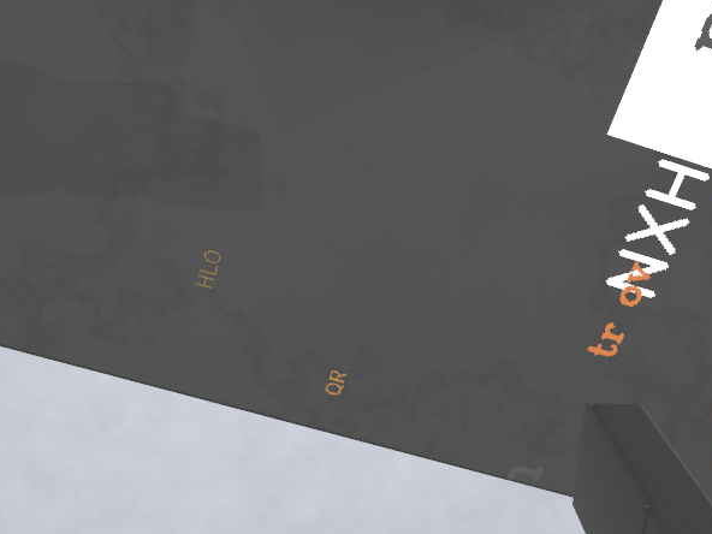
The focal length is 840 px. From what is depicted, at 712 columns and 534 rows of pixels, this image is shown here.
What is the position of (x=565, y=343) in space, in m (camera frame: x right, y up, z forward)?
(0.073, -0.027, 0.294)

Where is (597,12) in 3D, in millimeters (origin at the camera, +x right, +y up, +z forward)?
(74, 78, 259)

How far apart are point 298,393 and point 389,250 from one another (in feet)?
0.199

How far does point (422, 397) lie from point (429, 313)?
32 mm

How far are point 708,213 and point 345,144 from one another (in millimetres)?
123

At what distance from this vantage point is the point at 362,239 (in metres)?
0.278

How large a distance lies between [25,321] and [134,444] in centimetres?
85.3

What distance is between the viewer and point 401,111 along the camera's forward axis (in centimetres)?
26.5

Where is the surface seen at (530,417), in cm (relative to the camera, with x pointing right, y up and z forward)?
(6.3, -5.4, 30.3)

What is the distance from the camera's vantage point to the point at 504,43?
26.1cm

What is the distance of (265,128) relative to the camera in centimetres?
26.4

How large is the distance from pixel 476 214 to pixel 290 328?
0.074m

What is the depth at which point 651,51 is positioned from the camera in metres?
0.264

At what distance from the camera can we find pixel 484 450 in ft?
1.003

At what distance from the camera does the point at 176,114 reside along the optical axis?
0.261 metres

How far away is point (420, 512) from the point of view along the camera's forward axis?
3.755 ft

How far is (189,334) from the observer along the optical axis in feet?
0.934
